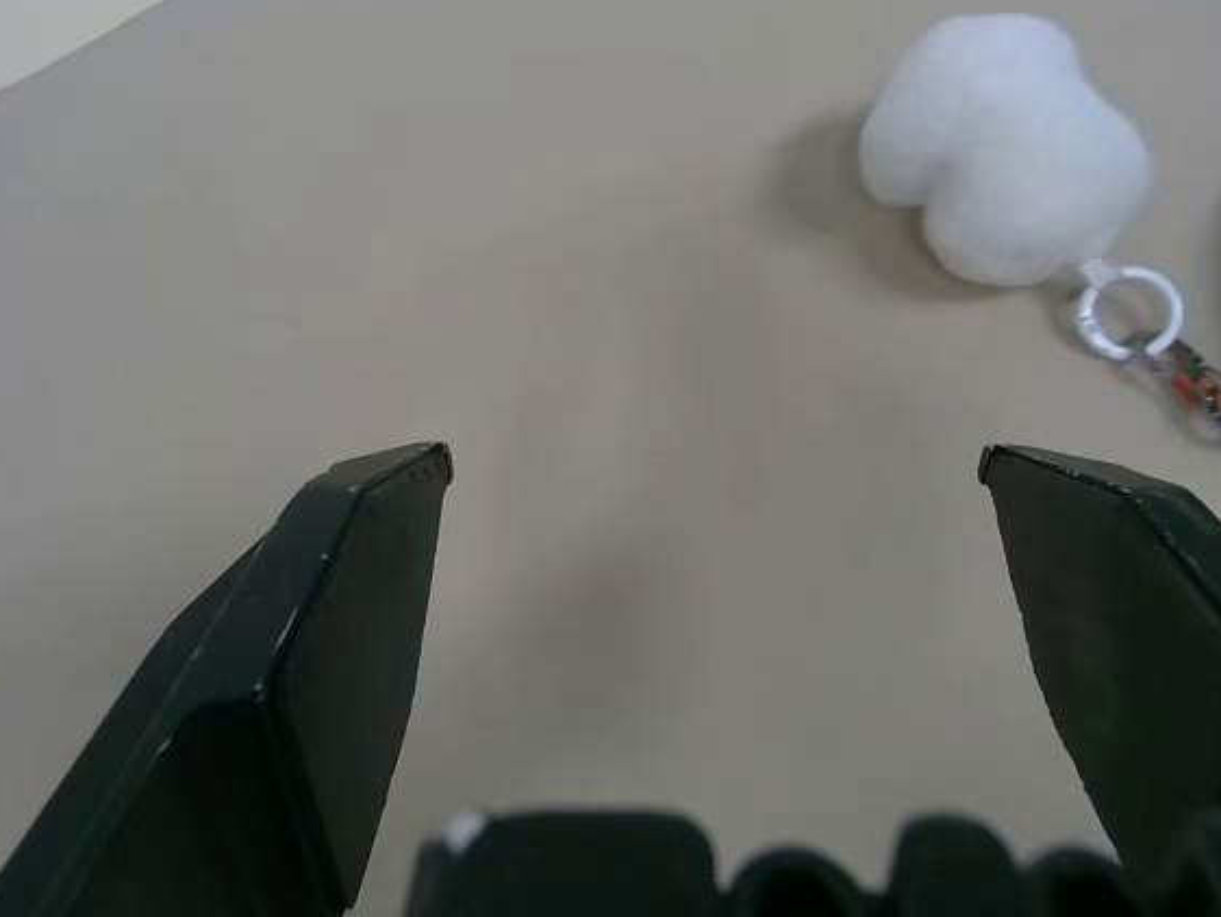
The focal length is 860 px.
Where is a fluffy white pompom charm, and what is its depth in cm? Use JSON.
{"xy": [989, 133], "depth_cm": 19.0}
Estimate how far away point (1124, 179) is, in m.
0.19
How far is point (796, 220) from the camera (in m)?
0.23
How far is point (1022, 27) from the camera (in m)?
0.20
